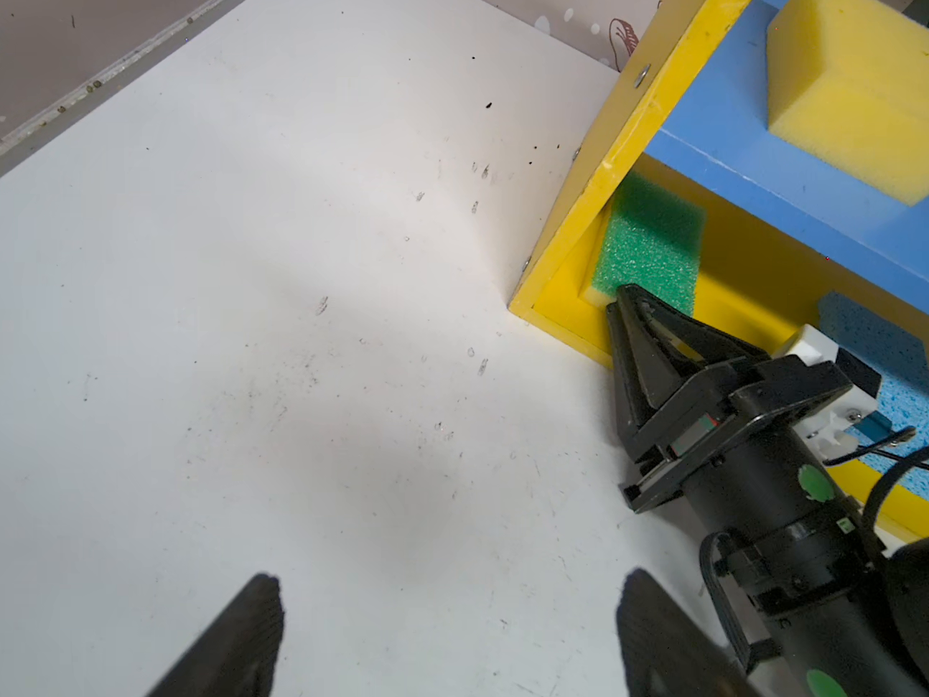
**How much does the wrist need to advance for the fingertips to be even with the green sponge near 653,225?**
26.3 centimetres forward.

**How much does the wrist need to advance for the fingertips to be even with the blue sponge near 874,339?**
About 24.0 centimetres.

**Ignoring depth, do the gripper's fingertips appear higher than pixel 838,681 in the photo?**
Yes.

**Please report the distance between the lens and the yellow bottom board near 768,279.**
I'd estimate 37.0 centimetres.

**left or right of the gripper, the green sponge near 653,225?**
Right, no doubt.

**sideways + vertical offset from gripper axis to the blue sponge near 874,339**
To center the blue sponge near 874,339 on the tool axis, the gripper moves 30.5 centimetres right and 8.2 centimetres down.

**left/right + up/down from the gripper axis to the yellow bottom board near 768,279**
Move the gripper 24.5 centimetres right and 5.6 centimetres down.

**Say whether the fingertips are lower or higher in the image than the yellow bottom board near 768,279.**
In the image, the fingertips appear lower than the yellow bottom board near 768,279.

